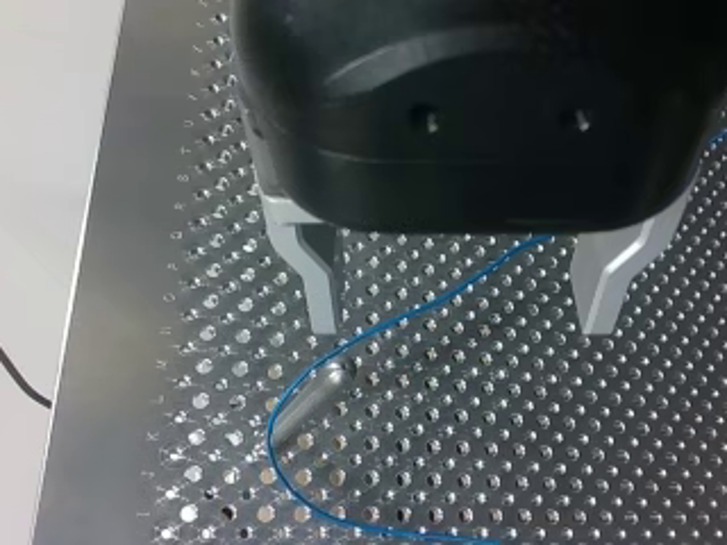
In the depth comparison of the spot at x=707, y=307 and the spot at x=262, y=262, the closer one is the spot at x=262, y=262.
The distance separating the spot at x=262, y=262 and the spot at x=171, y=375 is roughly 0.089 meters.
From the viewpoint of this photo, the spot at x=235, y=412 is 0.395 meters away.
